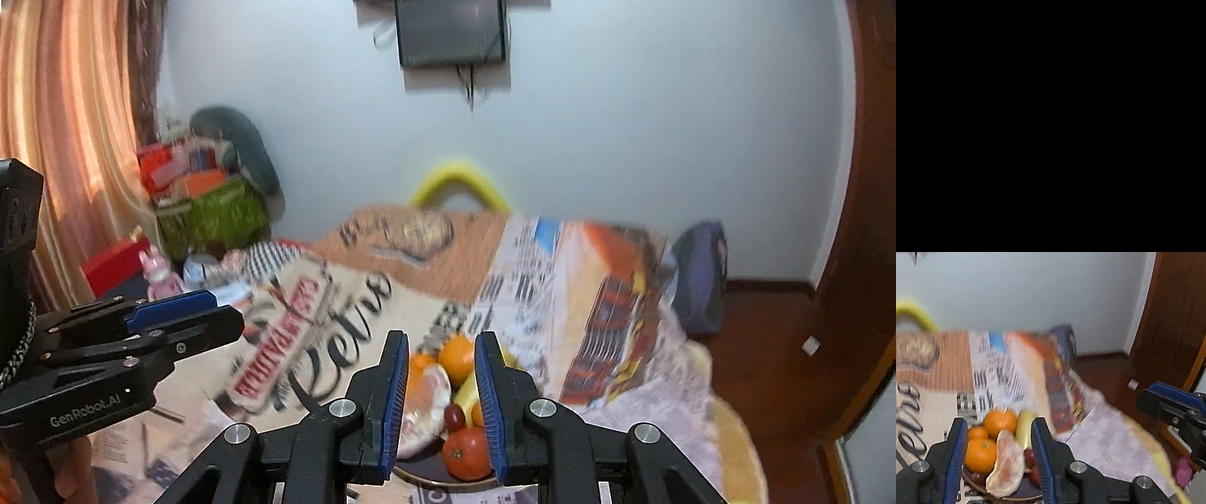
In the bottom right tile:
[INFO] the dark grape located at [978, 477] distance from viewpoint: 12.0 inches
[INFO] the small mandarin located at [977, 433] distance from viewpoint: 14.1 inches
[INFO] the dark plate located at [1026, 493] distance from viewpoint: 12.1 inches
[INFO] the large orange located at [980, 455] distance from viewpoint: 12.2 inches
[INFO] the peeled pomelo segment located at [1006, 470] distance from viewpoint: 11.9 inches
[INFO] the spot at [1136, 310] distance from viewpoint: 85.5 inches
